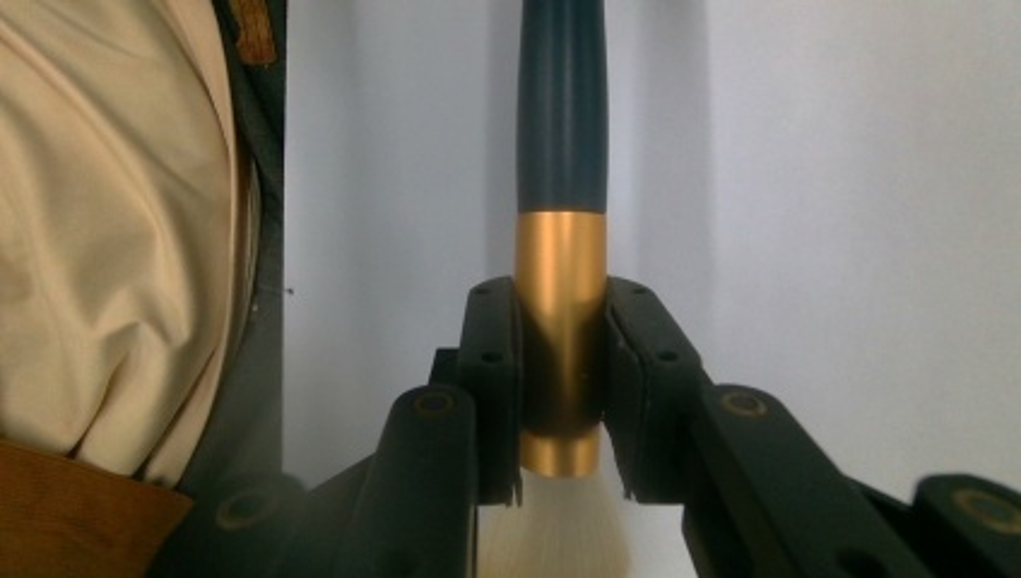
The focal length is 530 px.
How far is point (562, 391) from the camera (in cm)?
7.9
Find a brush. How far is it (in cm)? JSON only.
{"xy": [555, 535], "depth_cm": 14.5}
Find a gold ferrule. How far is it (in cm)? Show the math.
Location: (562, 234)
Edges: (561, 213), (561, 475)
Size in pixels = 475 - 213 = 262 px
Actual size ≈ 4.0 cm
Distance = focal length × actual size / size in pixels = 530 × 4.0 / 262 = 8.1 cm
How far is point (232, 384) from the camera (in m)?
0.256
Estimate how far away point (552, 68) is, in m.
0.080
